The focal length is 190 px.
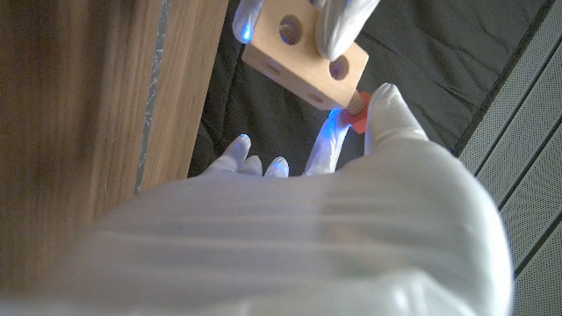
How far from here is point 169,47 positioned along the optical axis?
27.1 centimetres

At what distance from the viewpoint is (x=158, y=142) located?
32.4 cm

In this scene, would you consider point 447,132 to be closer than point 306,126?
No

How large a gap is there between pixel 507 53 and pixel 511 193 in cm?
85.2

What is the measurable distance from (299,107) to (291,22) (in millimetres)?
457

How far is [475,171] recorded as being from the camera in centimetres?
119.9

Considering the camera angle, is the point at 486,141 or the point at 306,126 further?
the point at 486,141

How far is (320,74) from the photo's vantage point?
0.101m

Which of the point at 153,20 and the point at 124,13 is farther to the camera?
the point at 153,20

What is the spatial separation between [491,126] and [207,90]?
5.292ft

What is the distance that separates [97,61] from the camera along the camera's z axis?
168 millimetres

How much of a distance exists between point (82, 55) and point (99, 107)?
1.79 inches

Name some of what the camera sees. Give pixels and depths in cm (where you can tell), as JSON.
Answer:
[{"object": "red screw", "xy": [357, 118]}, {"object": "wooden block", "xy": [304, 61], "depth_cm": 9.9}]

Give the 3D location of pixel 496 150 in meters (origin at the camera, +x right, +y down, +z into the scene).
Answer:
(1.251, -0.076, 1.150)

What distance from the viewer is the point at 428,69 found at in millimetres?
569

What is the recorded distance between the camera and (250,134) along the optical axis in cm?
55.0

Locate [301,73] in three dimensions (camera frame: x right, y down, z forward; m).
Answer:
(0.009, -0.043, 0.099)

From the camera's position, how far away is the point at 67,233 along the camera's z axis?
195mm
